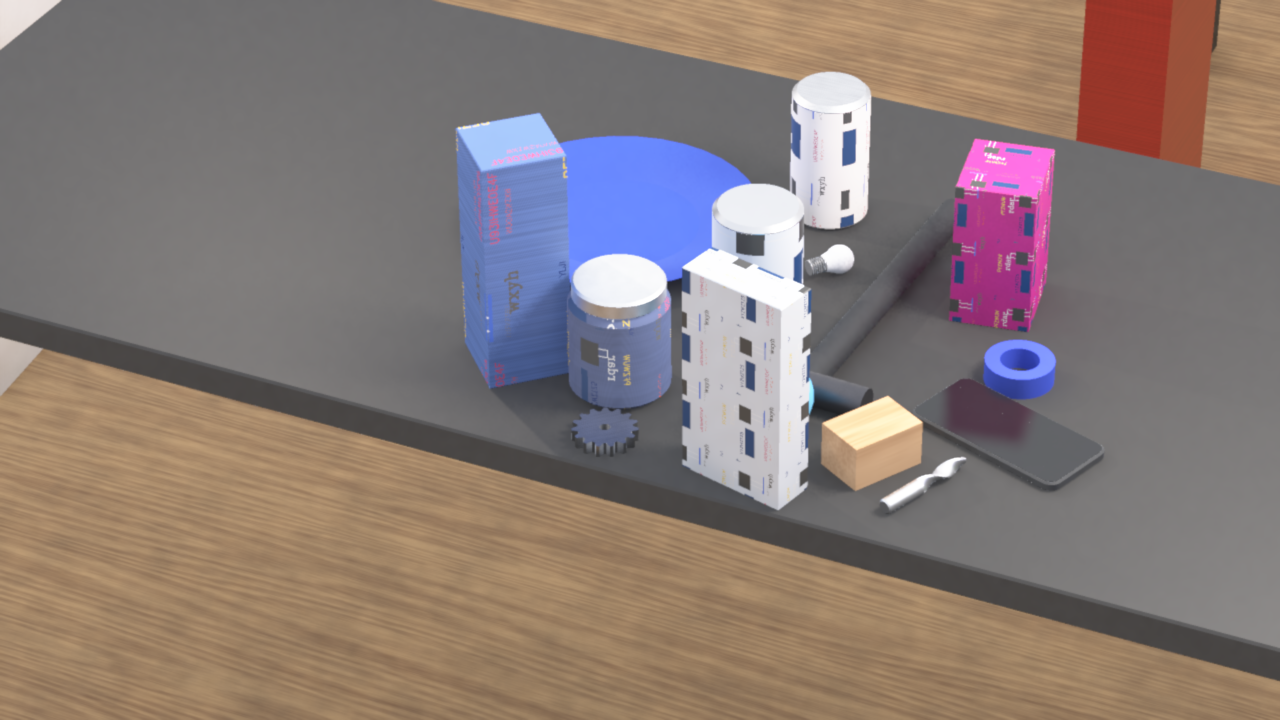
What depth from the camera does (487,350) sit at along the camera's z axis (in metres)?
2.81

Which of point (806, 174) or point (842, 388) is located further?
point (806, 174)

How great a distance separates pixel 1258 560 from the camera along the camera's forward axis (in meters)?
2.64

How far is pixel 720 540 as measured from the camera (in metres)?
3.79

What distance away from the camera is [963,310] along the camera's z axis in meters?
2.90

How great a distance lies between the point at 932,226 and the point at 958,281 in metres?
0.11

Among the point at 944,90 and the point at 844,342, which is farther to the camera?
the point at 944,90

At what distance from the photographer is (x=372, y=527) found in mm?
3811

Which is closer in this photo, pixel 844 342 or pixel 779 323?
pixel 779 323

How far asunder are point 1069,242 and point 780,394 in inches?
18.45

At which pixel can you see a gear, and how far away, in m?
[605, 432], 2.762 m

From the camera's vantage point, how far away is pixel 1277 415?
9.154 ft

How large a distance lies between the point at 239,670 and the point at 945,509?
3.736 ft

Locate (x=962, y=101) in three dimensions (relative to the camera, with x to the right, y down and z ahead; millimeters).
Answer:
(413, -331, 4550)

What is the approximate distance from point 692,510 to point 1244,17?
87.44 inches

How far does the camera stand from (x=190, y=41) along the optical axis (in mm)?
3304

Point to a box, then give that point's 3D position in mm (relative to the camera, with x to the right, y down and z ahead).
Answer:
(745,377), at (79, 13, 2648)

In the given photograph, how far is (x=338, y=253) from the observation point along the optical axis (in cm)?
299.8

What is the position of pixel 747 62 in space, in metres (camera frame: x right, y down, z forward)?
(0.140, -0.389, 4.638)
